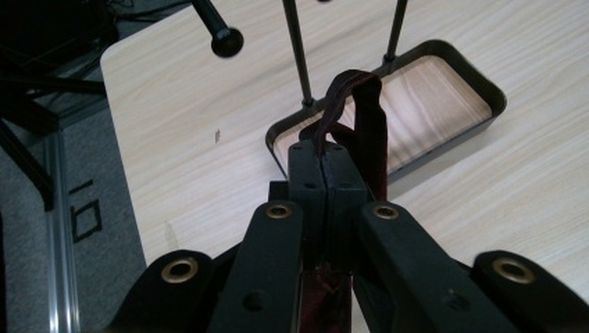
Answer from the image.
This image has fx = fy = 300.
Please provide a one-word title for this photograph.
Gripping

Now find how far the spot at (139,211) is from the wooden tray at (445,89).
33.0 cm

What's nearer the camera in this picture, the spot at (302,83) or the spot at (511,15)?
the spot at (302,83)

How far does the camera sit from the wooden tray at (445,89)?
29.0 cm

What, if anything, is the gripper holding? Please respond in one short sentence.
The gripper is holding a dark reddish, looped strip of soft material.

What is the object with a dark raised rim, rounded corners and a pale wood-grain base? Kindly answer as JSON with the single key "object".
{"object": "tray"}

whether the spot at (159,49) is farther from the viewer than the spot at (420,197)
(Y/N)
Y

